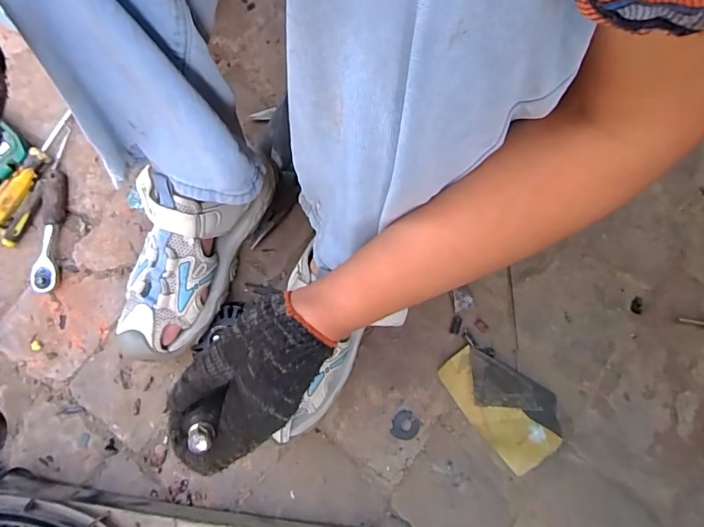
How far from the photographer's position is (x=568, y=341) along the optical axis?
1.687 ft

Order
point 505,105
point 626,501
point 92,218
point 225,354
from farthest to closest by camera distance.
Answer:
point 92,218 > point 626,501 > point 225,354 > point 505,105

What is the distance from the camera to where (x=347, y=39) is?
0.609ft

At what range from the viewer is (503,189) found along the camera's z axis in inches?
9.42

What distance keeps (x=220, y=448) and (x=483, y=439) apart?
1.040ft

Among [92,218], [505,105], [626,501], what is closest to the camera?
[505,105]

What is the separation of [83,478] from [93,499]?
4.4 centimetres

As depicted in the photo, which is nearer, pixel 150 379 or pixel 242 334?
pixel 242 334

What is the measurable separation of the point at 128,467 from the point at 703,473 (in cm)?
61.3

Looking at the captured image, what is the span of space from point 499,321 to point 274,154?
334mm

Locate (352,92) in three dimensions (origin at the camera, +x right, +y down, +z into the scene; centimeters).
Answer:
(0.0, -8.0, 21.1)

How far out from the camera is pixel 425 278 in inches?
10.57

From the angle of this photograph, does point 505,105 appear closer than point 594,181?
Yes

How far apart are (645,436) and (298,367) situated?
42.0cm

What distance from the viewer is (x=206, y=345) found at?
1.635 feet

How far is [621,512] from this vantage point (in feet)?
1.552

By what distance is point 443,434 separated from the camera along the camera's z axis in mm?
495

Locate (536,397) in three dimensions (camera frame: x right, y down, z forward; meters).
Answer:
(0.199, 0.144, 0.489)

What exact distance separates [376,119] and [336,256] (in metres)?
0.174

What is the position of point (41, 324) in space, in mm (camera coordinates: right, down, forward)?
(-366, 72, 534)

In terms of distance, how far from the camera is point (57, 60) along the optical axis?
0.299 meters

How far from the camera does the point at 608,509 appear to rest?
47.5 centimetres

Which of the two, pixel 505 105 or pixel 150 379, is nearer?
pixel 505 105
